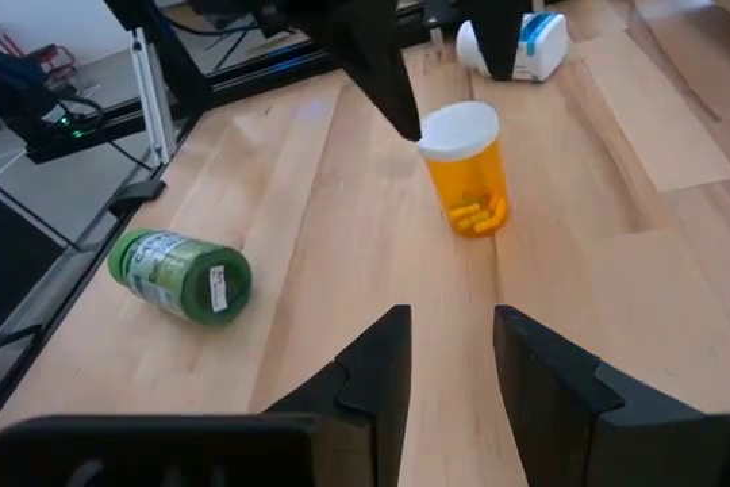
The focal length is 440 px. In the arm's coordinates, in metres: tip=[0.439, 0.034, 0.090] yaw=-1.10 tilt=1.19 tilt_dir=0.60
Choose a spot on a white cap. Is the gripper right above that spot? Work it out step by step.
White cap: pixel (463, 126)
Where the gripper would land: (514, 463)
Offset right in the picture: about 0.006 m (as if seen from straight overhead; perspective puts the point's pixel left of the landing spot)
Offset up in the picture: about 0.138 m
Picture right, in the arm's axes = (cos(yaw), sin(yaw)) = (cos(-1.10), sin(-1.10)) = (0.454, -0.891)
Picture up, in the arm's axes = (-sin(yaw), cos(yaw)) = (0.891, 0.454)
Move = offset right * picture right + offset up * picture up = 0.006 * (0.454, -0.891) + 0.138 * (0.891, 0.454) = (0.126, 0.057) m
New position = tip + move = (0.439, 0.034) + (0.126, 0.057) = (0.565, 0.091) m
Distance to move = sqrt(0.126^2 + 0.057^2) = 0.138 m
Lined up (within 0.02 m)? 0.138 >= 0.02, so no
